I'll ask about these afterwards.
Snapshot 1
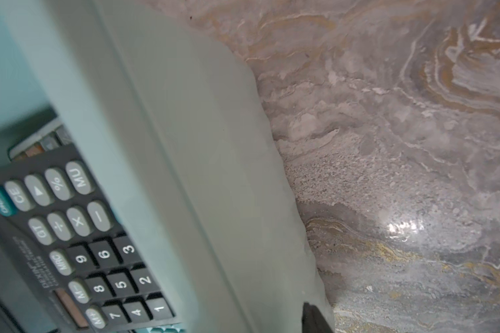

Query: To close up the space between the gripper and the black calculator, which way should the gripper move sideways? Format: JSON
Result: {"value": "left"}
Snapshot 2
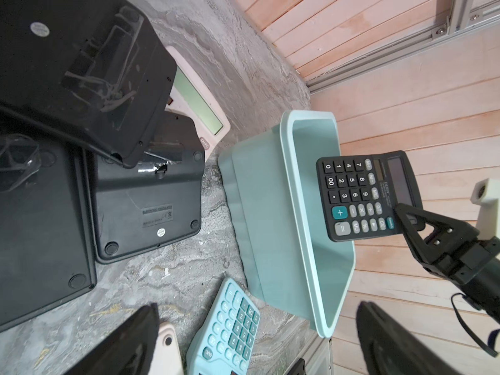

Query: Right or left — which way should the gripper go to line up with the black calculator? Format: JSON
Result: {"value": "right"}
